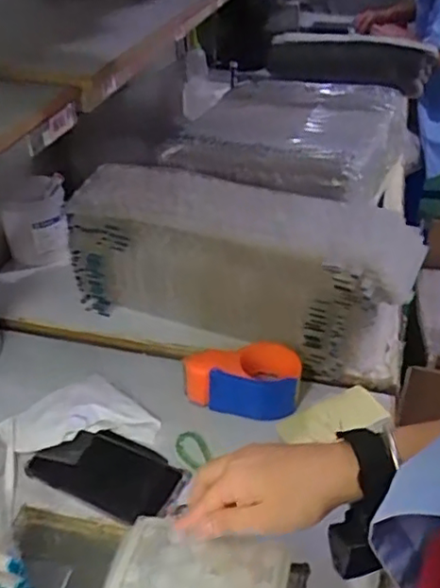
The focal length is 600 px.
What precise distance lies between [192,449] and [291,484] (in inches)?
11.65

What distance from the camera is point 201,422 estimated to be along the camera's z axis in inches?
29.15

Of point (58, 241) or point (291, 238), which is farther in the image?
point (58, 241)

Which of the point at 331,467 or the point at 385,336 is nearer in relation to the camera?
the point at 331,467

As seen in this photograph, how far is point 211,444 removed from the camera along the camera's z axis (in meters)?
0.72

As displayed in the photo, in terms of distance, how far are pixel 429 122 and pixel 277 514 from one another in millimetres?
1866

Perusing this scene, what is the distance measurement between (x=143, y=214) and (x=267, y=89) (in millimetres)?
627

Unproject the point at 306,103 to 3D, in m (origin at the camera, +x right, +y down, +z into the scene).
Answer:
(0.172, -0.379, 1.178)

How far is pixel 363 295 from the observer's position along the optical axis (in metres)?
0.68

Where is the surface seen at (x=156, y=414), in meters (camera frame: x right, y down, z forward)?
(-0.077, 0.146, 0.742)

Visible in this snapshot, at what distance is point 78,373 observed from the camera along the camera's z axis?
0.81 meters

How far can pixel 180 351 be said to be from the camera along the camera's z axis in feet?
2.81

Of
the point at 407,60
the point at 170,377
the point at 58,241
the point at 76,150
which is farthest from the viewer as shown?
the point at 407,60

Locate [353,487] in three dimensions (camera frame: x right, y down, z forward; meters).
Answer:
(0.093, 0.134, 0.419)

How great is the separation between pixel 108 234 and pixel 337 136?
0.48 metres

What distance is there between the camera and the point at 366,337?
0.79 metres

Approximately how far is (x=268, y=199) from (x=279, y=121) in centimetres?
38.2

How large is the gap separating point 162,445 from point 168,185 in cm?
34.3

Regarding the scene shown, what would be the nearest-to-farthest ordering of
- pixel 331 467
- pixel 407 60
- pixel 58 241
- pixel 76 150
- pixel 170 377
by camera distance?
pixel 331 467 → pixel 170 377 → pixel 58 241 → pixel 76 150 → pixel 407 60

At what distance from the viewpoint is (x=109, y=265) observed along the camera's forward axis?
869mm

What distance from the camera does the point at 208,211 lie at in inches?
30.77

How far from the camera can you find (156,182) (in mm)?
831
